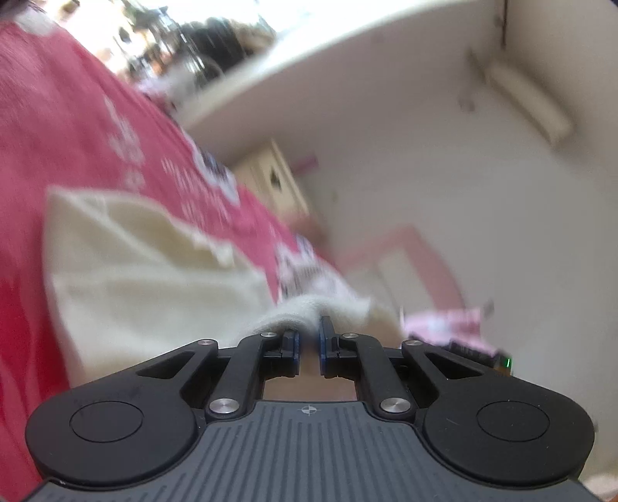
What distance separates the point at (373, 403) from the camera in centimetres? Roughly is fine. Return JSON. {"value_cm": 6}
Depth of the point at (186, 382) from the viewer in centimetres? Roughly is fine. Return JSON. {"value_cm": 7}
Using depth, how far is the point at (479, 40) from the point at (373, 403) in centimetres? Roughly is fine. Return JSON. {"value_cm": 249}
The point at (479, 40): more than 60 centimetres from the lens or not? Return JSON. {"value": true}
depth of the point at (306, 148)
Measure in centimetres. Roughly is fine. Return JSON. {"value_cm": 185}
